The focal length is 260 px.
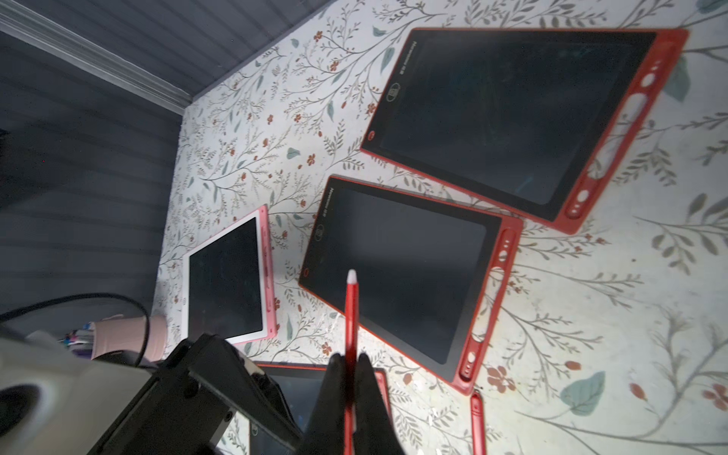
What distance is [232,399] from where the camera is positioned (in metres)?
0.12

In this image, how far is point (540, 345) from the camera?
0.19 m

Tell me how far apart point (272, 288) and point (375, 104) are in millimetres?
273

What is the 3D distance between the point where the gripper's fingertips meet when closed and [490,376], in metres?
0.17

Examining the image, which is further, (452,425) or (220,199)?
(220,199)

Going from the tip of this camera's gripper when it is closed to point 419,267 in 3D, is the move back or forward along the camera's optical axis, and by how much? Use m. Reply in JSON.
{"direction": "forward", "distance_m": 0.156}

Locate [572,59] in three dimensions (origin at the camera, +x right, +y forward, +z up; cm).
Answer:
(17.5, 20.2, 12.1)

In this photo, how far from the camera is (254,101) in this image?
0.48 m

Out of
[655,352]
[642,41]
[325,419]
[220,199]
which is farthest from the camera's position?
[220,199]

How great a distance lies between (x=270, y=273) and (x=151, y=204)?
19.35 inches

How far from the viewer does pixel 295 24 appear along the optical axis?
47.4 centimetres

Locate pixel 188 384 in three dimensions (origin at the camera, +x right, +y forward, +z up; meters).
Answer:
(-0.085, 0.132, -0.078)

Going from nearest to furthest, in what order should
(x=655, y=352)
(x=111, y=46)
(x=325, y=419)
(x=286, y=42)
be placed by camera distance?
(x=325, y=419) → (x=655, y=352) → (x=286, y=42) → (x=111, y=46)

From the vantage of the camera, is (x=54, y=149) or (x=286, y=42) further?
(x=54, y=149)

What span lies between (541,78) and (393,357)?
0.881ft

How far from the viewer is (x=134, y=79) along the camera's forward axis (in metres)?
0.62

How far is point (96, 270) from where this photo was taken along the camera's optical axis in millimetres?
567

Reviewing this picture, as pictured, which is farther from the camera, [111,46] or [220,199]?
[111,46]

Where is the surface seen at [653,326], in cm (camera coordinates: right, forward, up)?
(18.9, 16.0, -6.0)

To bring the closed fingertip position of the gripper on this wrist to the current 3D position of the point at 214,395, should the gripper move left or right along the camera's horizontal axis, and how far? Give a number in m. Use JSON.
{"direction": "left", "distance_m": 0.075}

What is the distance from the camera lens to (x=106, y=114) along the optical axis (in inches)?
23.33

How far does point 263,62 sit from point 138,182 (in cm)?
43.5

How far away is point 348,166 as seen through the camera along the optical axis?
32.5 centimetres

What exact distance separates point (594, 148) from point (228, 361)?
27.5 cm

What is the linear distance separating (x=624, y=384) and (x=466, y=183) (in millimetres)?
164

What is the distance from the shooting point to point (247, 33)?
50.0cm

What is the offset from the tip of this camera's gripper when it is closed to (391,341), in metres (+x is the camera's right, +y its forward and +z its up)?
(0.038, 0.160, -0.059)
